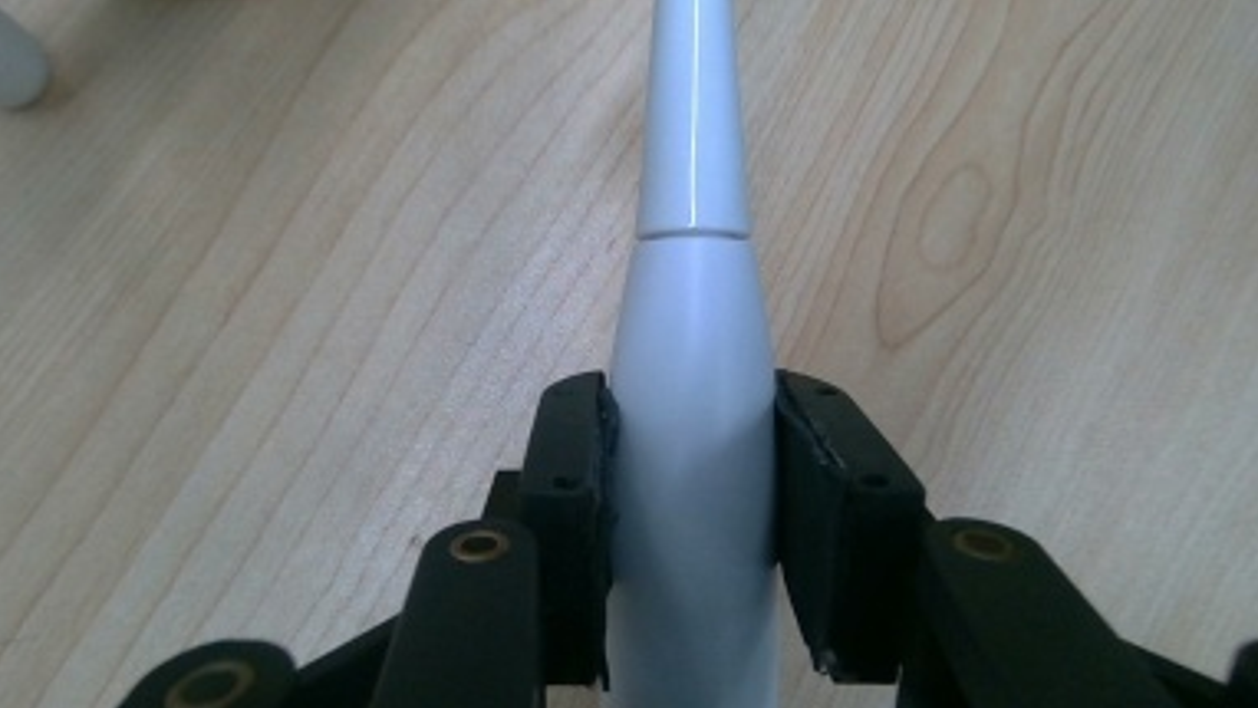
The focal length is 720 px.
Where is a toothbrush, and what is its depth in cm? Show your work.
Location: (693, 617)
Opposite edges: (614, 391), (772, 391)
Span in the image = 772 - 614 = 158 px
Physical span ~ 2.1 cm
Depth = focal length * physical span / span in the image = 720 * 2.1 / 158 = 9.6 cm
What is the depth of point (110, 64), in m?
0.144
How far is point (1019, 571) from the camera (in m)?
0.066
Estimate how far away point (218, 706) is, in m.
0.055
